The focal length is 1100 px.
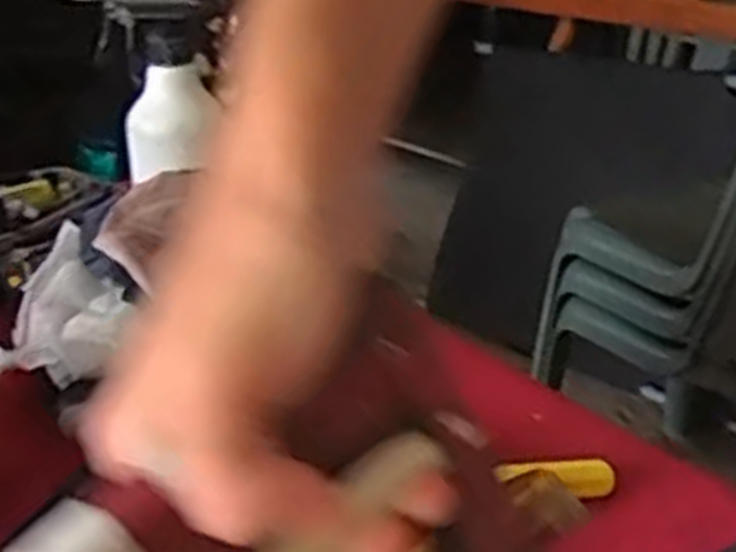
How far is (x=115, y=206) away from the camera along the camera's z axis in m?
0.719

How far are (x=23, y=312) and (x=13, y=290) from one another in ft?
0.119

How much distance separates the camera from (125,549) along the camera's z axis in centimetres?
23.6

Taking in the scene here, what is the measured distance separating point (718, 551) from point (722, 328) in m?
1.043

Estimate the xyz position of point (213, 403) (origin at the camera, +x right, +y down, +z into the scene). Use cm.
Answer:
(-3.3, 2.7, 22.8)

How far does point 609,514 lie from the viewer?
0.566m

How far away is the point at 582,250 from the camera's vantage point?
5.449 ft

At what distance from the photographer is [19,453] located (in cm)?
61.8

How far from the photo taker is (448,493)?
0.936ft

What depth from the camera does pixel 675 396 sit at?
2.135 metres

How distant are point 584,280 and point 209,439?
1473mm

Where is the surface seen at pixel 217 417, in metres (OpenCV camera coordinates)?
(-0.032, 0.030, 0.228)

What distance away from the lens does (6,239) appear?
0.842 metres

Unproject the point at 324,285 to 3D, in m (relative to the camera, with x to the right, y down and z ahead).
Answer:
(-0.010, 0.002, 0.246)

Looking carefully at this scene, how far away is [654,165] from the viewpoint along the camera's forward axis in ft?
9.177

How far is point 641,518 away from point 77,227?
0.398 metres

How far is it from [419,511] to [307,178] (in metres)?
0.094
